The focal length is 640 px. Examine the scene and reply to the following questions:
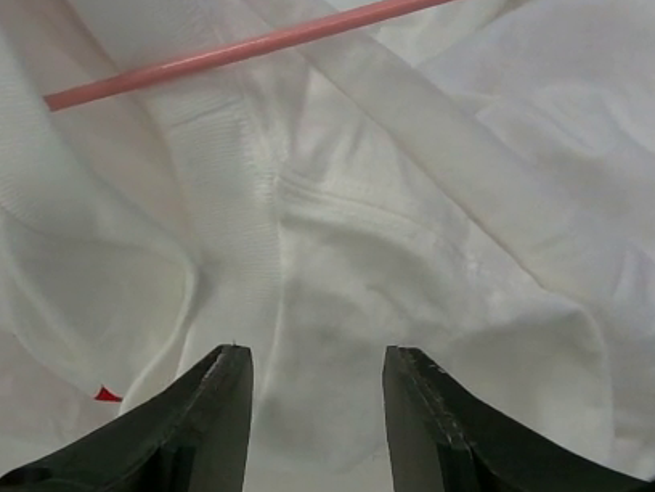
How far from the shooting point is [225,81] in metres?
0.150

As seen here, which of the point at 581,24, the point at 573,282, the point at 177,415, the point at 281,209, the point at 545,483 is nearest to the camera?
the point at 545,483

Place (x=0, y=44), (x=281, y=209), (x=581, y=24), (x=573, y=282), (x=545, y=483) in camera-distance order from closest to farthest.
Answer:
1. (x=545, y=483)
2. (x=0, y=44)
3. (x=281, y=209)
4. (x=573, y=282)
5. (x=581, y=24)

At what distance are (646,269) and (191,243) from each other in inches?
5.24

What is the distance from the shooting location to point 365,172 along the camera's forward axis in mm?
161

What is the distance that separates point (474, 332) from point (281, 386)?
0.053m

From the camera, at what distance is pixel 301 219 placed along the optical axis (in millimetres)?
158

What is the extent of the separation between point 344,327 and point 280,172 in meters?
0.044

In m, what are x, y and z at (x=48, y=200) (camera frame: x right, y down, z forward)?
(-0.059, -0.010, 0.133)

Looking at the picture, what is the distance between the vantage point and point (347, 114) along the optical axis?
163mm

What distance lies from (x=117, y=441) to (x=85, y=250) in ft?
0.230

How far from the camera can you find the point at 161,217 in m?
0.157

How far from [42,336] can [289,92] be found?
0.089m

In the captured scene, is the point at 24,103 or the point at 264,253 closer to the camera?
the point at 24,103

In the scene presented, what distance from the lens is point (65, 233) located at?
0.140 m

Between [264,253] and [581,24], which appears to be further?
[581,24]

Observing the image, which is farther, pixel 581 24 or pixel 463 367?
pixel 581 24

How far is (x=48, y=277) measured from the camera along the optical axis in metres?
0.145

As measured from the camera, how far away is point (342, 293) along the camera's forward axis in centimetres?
16.4

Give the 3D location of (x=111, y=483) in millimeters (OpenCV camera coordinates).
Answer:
(-23, 25, 66)

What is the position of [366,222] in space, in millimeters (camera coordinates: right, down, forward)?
(10, -6, 158)

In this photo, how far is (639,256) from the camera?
19.1 centimetres

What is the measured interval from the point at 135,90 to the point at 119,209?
3.0 cm
